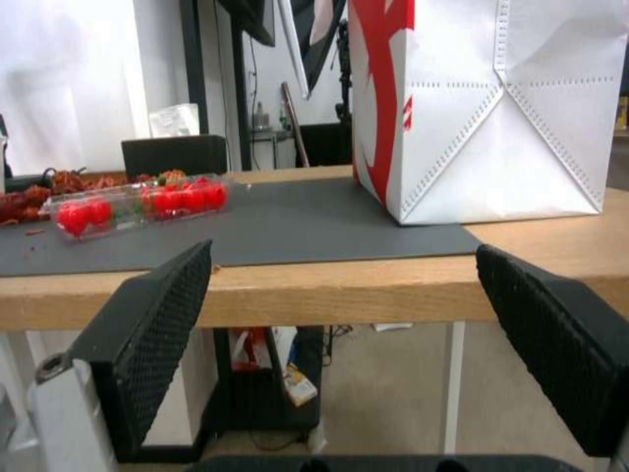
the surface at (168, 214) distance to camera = 15.2 in
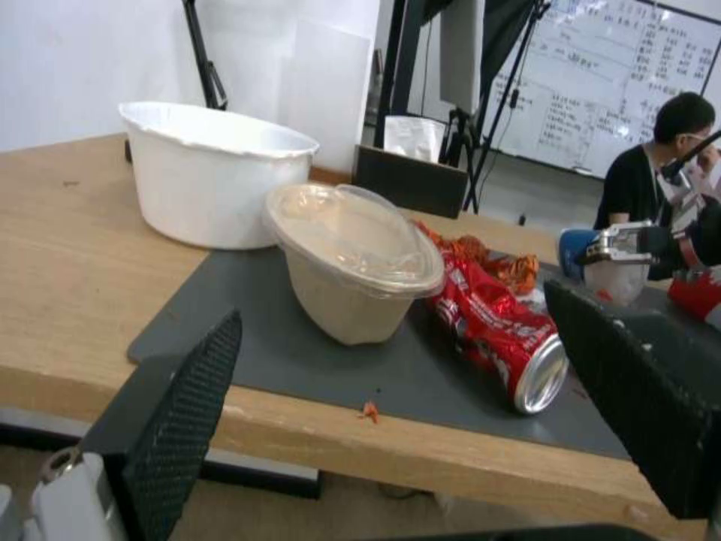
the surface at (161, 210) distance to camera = 15.4 in
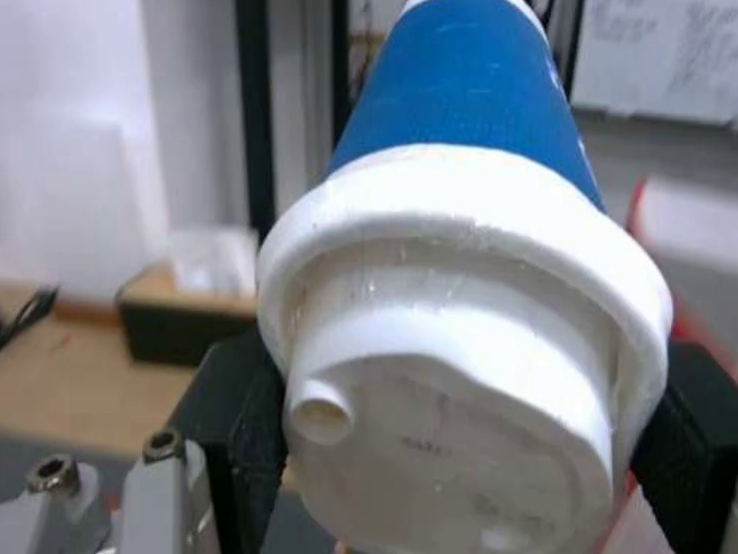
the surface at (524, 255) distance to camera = 2.9 in
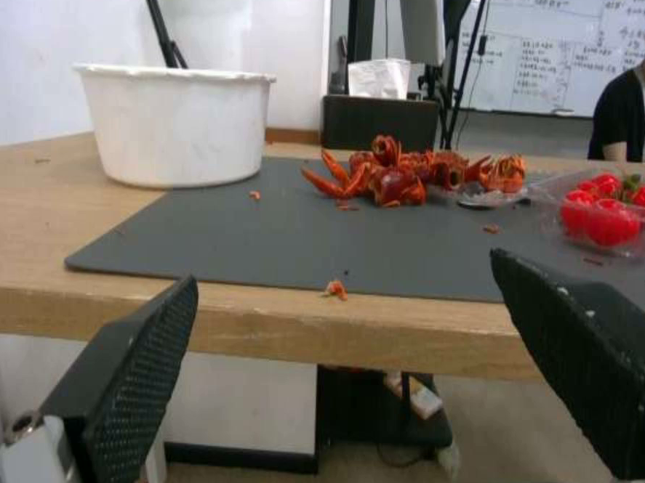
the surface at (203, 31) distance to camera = 30.0 in
